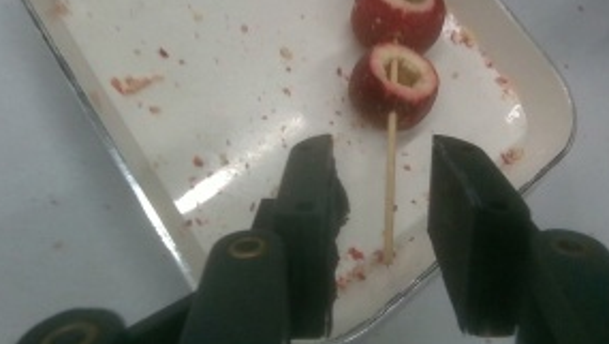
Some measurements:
Query: Tell me the distance from the viewpoint to the point at column 80, row 176. Report lengths in millimetres.
Result: 128
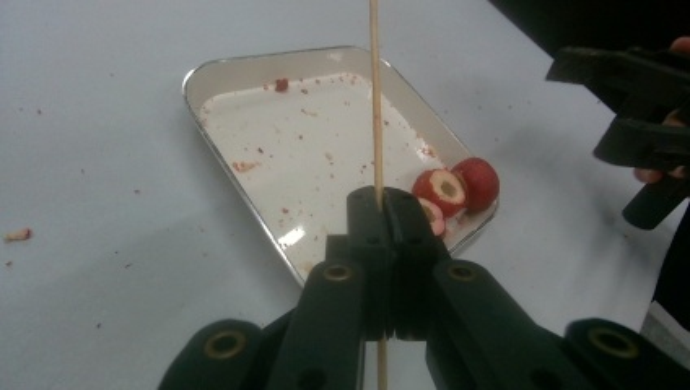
Query: Tell me the distance from the viewpoint to the point at column 61, row 350. Report lengths in millimetres.
Result: 112
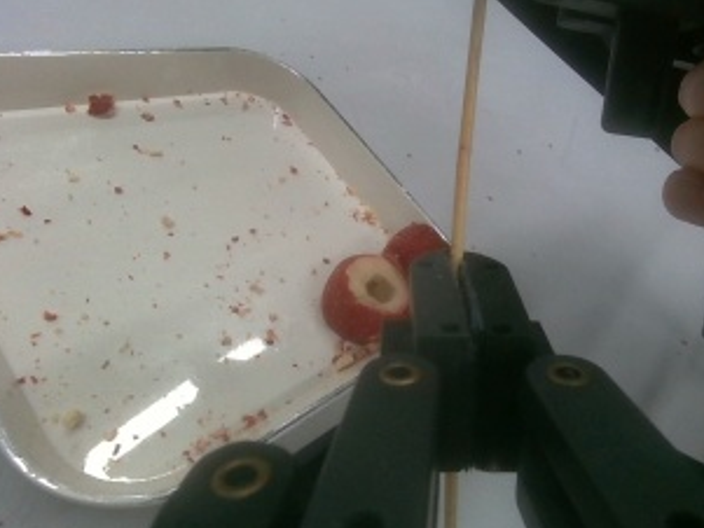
Query: Tell me the distance from the viewpoint to the point at column 527, row 300. Report lengths in millimetres.
Result: 228
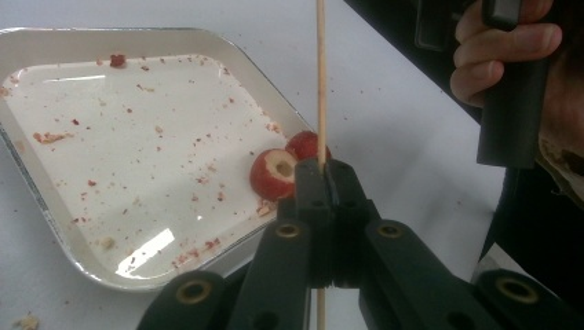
Query: Tell me the distance from the viewpoint to the point at column 284, row 30. Report lengths in millimetres.
Result: 321
